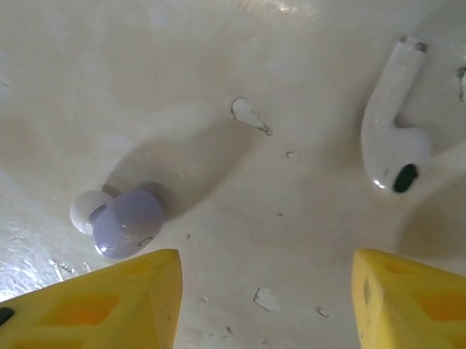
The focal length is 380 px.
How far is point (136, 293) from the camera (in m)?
0.069
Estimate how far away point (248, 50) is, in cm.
8.9
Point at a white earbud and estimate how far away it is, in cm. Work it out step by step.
Location: (396, 153)
Edge pixels: (392, 52), (397, 192)
Size in pixels = √((397 - 392)² + (192 - 52)²) = 140 px
Physical size ≈ 3.2 cm
Depth = focal length · physical size / size in pixels = 380 · 3.2 / 140 = 8.7 cm
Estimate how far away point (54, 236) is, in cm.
12.2
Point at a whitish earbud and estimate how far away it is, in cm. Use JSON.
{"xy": [122, 224], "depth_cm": 9.8}
